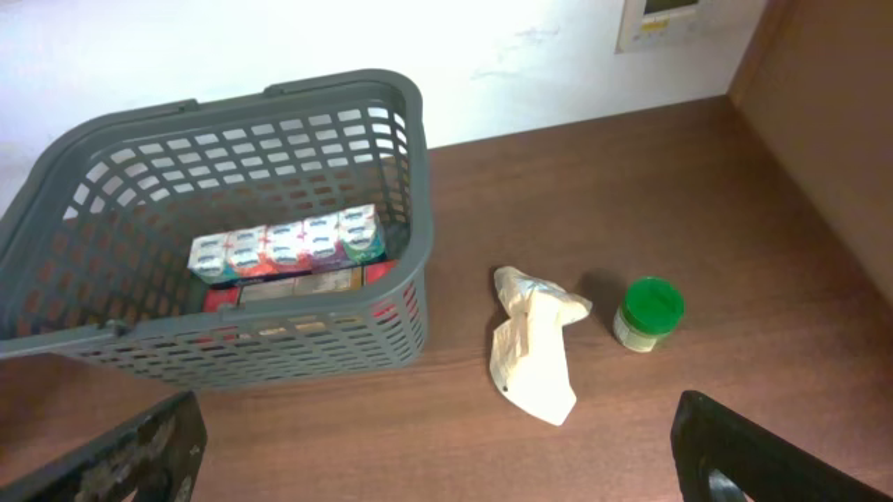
Measure longest side of the jar.
A) 9.7 cm B) 17.2 cm C) 5.4 cm D) 30.5 cm
A
What depth does the camera see the jar at?
A) 30.7 cm B) 52.3 cm
B
